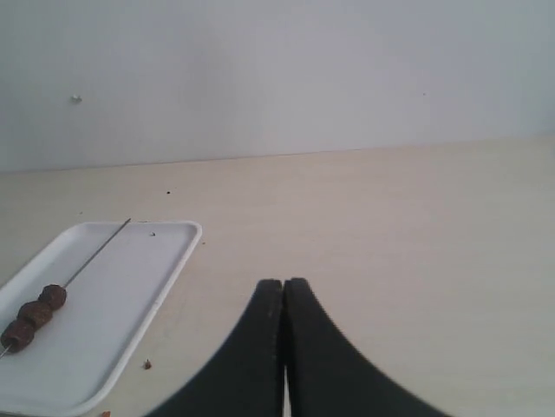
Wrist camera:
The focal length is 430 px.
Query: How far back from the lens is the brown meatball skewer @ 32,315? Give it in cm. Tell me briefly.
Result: Roughly 39 cm from the viewpoint.
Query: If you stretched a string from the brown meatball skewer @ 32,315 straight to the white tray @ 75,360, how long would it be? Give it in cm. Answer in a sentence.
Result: That's roughly 7 cm.
